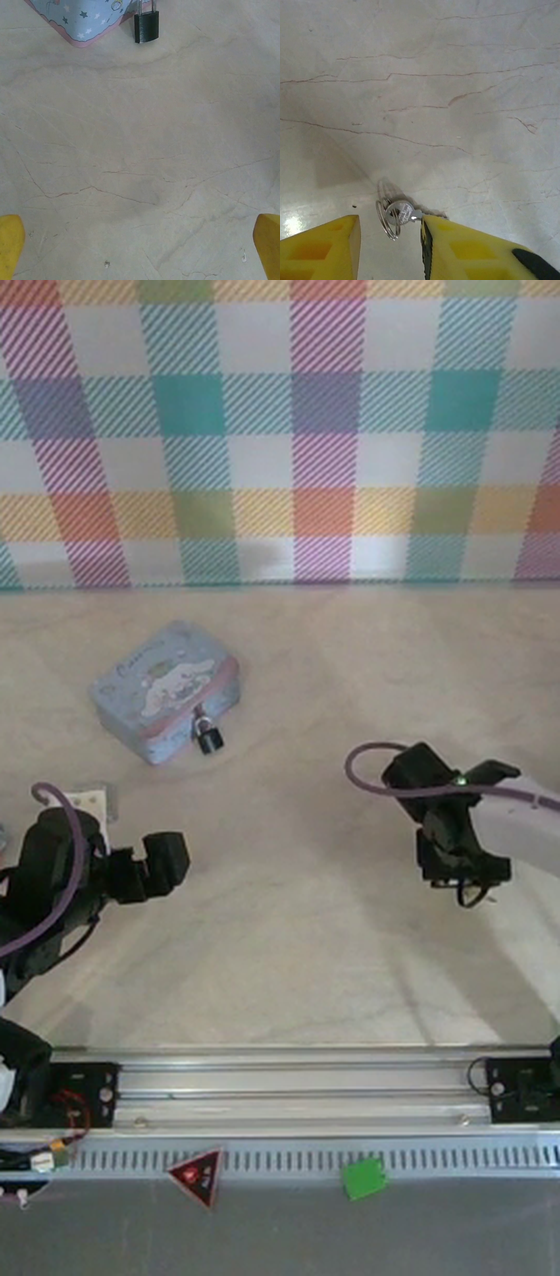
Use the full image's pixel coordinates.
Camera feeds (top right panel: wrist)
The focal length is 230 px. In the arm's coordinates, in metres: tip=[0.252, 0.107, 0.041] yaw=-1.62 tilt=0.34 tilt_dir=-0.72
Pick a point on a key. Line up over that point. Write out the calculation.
Key: at (401, 212)
Spot straight below the gripper: (377, 195)
Error right in the picture ≈ 0.014 m
Error up in the picture ≈ -0.012 m
Picture right, in the arm's axes = (cos(yaw), sin(yaw)) = (cos(-1.62), sin(-1.62)) = (-0.049, -0.999)
Picture up, in the arm's axes = (-sin(yaw), cos(yaw)) = (0.999, -0.049)
Move = error right * picture right + error up * picture up = 0.014 * (-0.049, -0.999) + (-0.012) * (0.999, -0.049) = (-0.013, -0.013) m
Goal = tip + move = (0.252, 0.107) + (-0.013, -0.013) = (0.239, 0.094) m
Distance to move = sqrt((-0.013)^2 + (-0.013)^2) = 0.018 m
Lined up before moving (within 0.02 m)? 0.018 < 0.02, so yes
